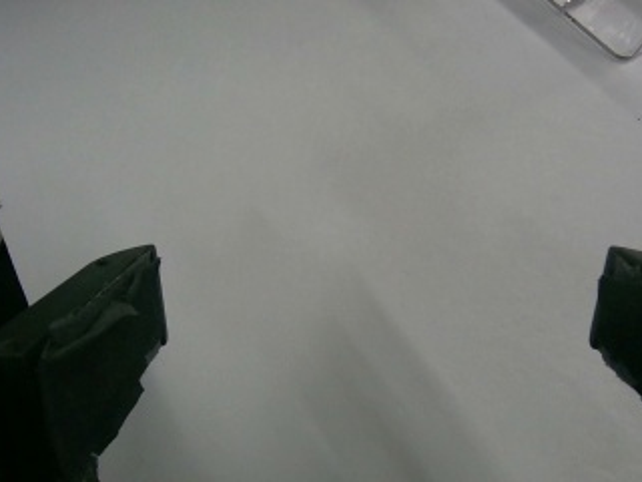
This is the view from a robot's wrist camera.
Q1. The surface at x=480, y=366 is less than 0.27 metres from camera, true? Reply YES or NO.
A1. YES

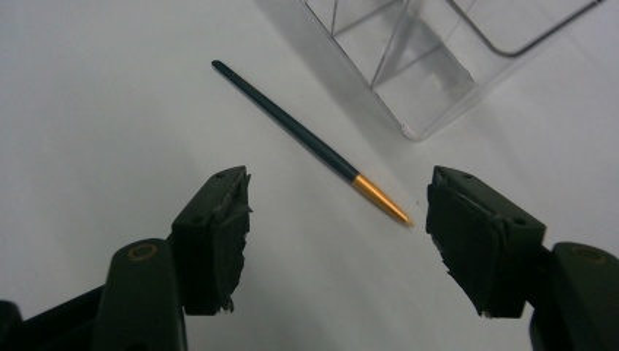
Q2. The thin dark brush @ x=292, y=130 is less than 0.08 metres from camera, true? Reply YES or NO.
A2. NO

